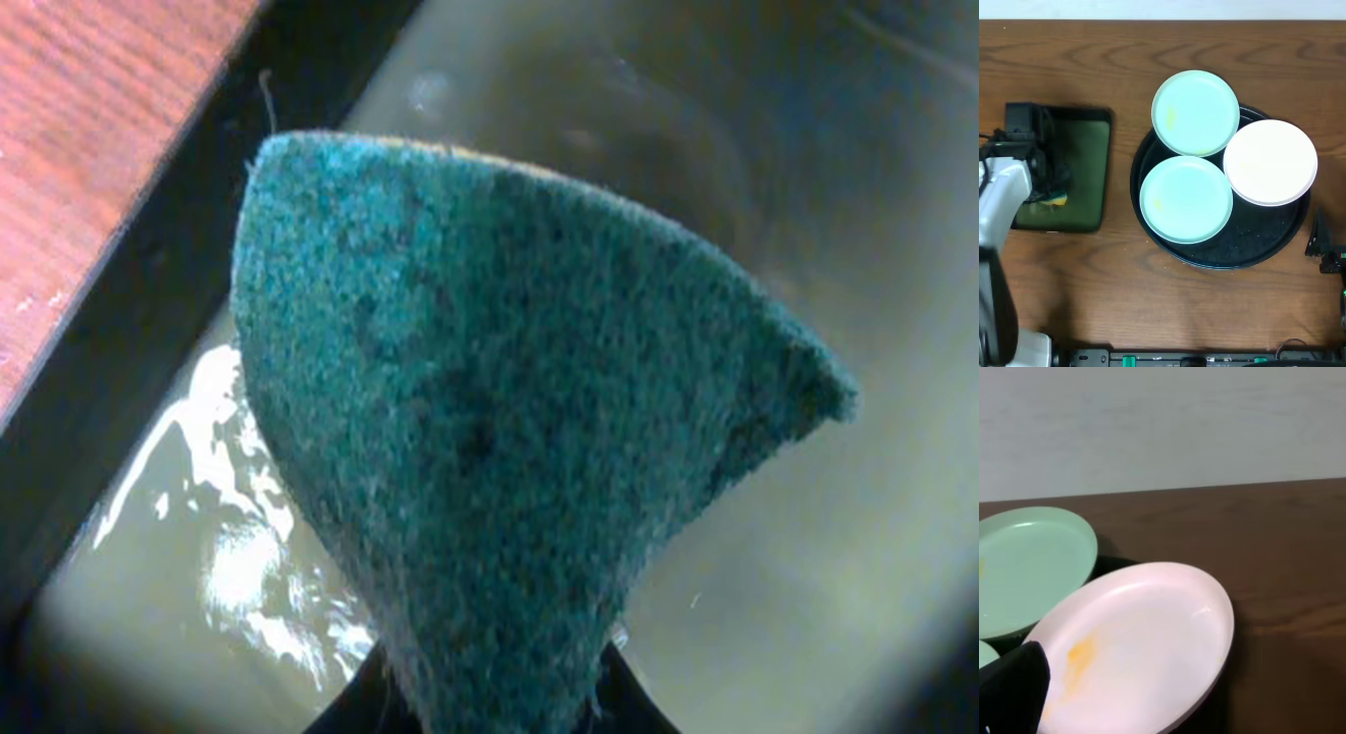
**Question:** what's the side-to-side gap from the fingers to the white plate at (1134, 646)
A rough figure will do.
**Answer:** 7 cm left

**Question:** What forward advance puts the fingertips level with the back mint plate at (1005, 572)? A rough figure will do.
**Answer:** 27 cm

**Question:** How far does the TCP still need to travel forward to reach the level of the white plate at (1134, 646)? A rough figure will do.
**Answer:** 17 cm

